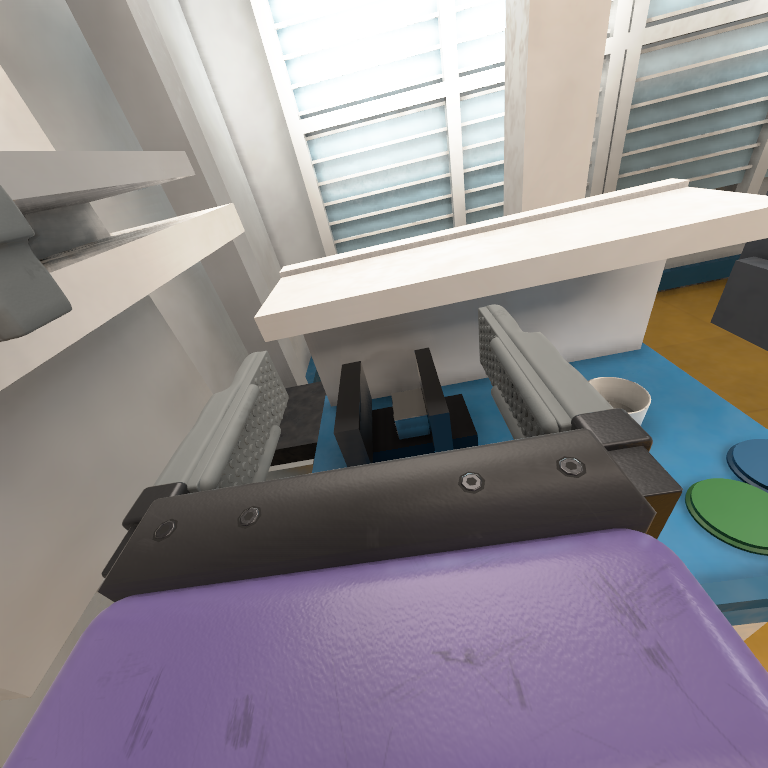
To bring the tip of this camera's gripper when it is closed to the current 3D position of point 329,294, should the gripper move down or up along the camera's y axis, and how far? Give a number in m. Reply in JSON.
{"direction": "up", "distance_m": 0.118}

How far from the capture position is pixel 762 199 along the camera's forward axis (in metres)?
0.43

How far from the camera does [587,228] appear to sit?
48.4cm

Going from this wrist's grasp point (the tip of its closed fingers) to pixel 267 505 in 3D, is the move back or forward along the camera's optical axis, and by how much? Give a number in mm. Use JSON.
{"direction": "back", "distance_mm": 88}

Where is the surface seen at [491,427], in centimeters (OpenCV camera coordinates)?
(21.0, 8.5, 63.8)

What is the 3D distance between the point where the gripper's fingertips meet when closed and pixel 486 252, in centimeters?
41.4

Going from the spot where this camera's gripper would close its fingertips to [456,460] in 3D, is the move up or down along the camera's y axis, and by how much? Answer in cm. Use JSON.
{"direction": "down", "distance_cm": 2.8}

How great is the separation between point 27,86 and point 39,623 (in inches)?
45.52

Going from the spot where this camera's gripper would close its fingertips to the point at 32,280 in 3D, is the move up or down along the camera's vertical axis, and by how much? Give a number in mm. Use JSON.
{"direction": "up", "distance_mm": 26}

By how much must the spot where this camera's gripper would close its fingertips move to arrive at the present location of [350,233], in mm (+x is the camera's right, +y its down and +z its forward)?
(-215, -967, 1978)

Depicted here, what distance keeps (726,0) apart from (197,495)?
2927mm

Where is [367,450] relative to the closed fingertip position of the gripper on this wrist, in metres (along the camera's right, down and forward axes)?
(-0.024, 0.124, 0.392)

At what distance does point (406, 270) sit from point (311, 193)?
5.882ft

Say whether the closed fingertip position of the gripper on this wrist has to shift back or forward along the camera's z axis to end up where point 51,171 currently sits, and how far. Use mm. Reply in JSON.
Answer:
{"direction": "forward", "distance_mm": 122}

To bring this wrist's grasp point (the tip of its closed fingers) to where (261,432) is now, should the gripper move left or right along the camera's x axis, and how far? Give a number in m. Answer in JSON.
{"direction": "left", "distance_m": 0.045}

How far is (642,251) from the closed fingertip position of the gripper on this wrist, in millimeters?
475

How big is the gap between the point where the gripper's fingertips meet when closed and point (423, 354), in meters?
0.49

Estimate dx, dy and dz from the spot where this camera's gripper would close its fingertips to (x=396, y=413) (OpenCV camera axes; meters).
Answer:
(0.026, 0.066, 0.437)

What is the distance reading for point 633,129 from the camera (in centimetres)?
184.8

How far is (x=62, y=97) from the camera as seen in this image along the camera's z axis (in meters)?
0.86
